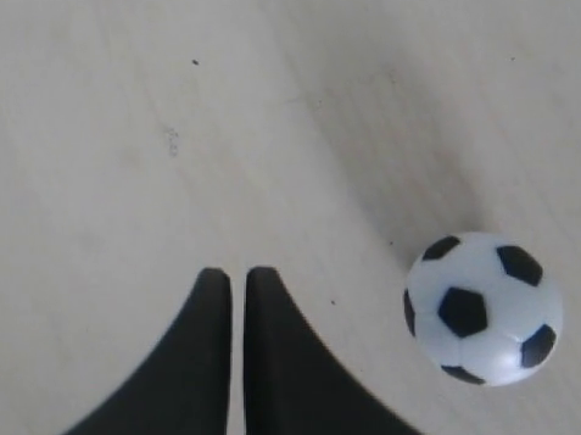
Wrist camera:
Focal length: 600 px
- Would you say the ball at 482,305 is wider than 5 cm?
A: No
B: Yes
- A
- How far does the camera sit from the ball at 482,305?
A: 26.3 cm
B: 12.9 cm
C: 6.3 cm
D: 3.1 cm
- B
